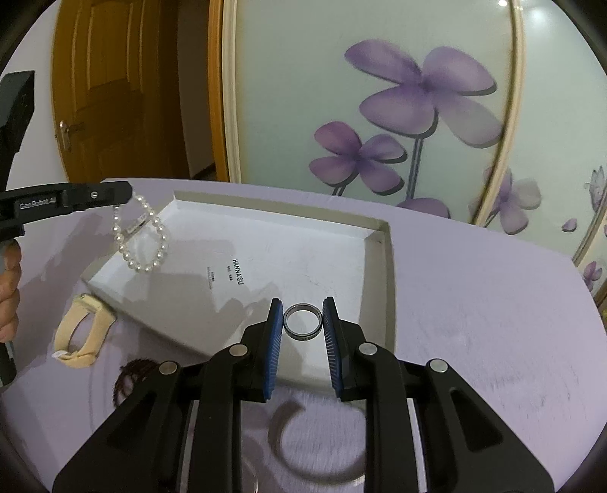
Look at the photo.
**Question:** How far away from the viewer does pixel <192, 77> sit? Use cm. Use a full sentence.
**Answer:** Relative to the camera, pixel <192, 77> sits at a depth of 144.6cm.

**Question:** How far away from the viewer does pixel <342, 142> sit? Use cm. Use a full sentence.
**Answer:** Relative to the camera, pixel <342, 142> sits at a depth of 59.2cm.

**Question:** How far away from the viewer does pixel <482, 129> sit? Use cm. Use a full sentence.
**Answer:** Relative to the camera, pixel <482, 129> sits at a depth of 43.8cm.

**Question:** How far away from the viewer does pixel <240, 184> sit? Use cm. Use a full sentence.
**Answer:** Relative to the camera, pixel <240, 184> sits at a depth of 36.8cm.

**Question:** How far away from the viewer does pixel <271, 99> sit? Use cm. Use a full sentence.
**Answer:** Relative to the camera, pixel <271, 99> sits at a depth of 55.5cm.

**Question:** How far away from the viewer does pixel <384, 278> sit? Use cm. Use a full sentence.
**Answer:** Relative to the camera, pixel <384, 278> sits at a depth of 20.5cm.

